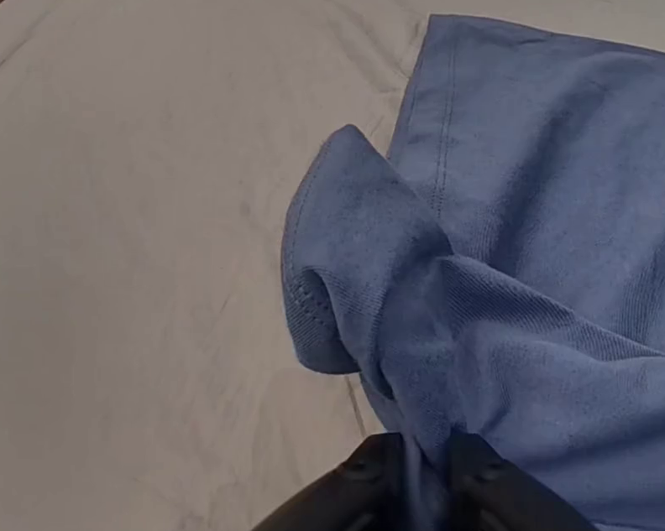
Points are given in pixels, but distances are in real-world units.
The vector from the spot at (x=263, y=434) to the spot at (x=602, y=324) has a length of 12.3 centimetres.
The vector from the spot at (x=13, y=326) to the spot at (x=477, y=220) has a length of 21.2 centimetres.
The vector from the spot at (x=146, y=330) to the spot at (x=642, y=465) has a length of 18.5 centimetres.
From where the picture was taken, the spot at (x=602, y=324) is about 14.8 centimetres away.
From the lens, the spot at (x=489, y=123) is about 22.3 centimetres away.
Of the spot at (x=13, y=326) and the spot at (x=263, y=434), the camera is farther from the spot at (x=13, y=326).
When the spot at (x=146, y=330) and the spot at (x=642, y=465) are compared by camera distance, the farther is the spot at (x=146, y=330).
